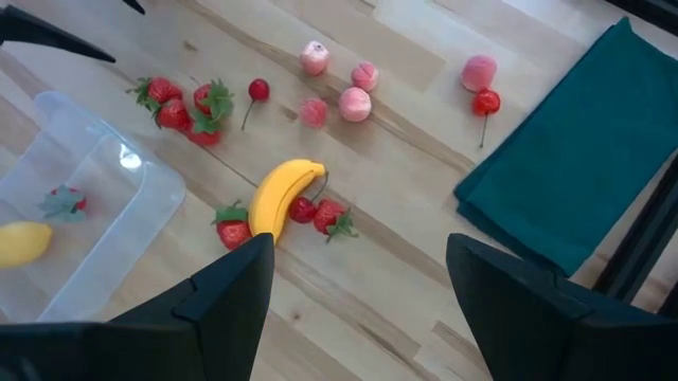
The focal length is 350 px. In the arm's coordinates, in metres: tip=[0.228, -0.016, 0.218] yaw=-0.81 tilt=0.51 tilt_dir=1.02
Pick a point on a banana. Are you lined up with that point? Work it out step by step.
Banana: at (290, 178)
Where the gripper would land: (383, 240)
Error right in the image ≈ -0.086 m
Error up in the image ≈ 0.058 m
Image right, in the arm's axes = (cos(yaw), sin(yaw)) = (cos(-0.81), sin(-0.81)) = (0.689, -0.724)
Image up, in the arm's axes = (-sin(yaw), cos(yaw)) = (0.724, 0.689)
Move = error right × image right + error up × image up = -0.086 × (0.689, -0.724) + 0.058 × (0.724, 0.689) = (-0.017, 0.102) m
Goal = tip + move = (0.228, -0.016) + (-0.017, 0.102) = (0.211, 0.086) m
Distance to move = √((-0.017)² + 0.102²) = 0.103 m
Lined up (within 0.02 m)? 0.103 ≥ 0.02, so no
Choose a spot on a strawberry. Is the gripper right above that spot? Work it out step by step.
Strawberry: at (234, 233)
Where the gripper would land: (383, 240)
Error right in the image ≈ -0.139 m
Error up in the image ≈ 0.006 m
Image right, in the arm's axes = (cos(yaw), sin(yaw)) = (cos(-0.81), sin(-0.81)) = (0.689, -0.724)
Image up, in the arm's axes = (-sin(yaw), cos(yaw)) = (0.724, 0.689)
Move = error right × image right + error up × image up = -0.139 × (0.689, -0.724) + 0.006 × (0.724, 0.689) = (-0.091, 0.105) m
Goal = tip + move = (0.228, -0.016) + (-0.091, 0.105) = (0.137, 0.089) m
Distance to move = √((-0.091)² + 0.105²) = 0.139 m
Lined up (within 0.02 m)? 0.139 ≥ 0.02, so no
